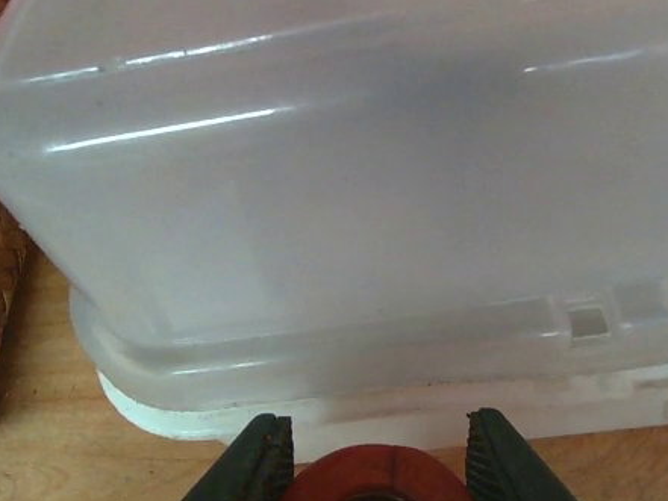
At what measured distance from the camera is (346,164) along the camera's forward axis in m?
0.08

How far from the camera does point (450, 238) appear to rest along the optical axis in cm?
8.9

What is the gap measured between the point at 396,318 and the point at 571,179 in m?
0.04

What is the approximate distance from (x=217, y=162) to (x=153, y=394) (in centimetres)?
6.0

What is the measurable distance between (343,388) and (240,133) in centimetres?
5.8

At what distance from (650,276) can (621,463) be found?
9.6 centimetres

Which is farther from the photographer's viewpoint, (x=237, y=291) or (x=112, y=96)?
(x=237, y=291)

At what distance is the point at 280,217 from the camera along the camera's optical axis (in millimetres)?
86

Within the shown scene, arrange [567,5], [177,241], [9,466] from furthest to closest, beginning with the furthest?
[9,466] → [177,241] → [567,5]

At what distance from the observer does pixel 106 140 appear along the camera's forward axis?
75 millimetres

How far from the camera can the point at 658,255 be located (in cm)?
9.2

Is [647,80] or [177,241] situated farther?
[177,241]

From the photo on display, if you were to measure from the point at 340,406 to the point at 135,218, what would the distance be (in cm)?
5.4

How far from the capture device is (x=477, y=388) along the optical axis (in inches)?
4.31

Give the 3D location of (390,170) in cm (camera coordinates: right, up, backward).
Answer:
(0.8, 1.1, -7.9)

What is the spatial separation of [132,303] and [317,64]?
0.181 ft

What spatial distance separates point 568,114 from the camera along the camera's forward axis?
0.07 metres

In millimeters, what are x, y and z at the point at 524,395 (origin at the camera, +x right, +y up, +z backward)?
(37, -28, -112)

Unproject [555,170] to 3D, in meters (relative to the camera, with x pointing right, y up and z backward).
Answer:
(0.031, 0.011, -0.079)

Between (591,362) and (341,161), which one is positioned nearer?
(341,161)

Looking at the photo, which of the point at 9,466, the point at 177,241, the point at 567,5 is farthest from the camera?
the point at 9,466

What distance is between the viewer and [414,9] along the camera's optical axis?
71 mm

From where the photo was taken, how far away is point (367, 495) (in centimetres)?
8.3
